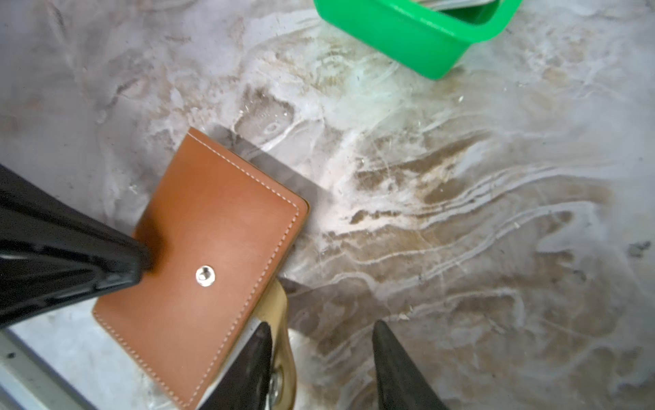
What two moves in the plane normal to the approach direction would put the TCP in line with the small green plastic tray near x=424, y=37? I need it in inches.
Correction is 1.5in right and 4.0in up.
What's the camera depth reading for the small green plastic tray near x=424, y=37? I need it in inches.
3.6in.
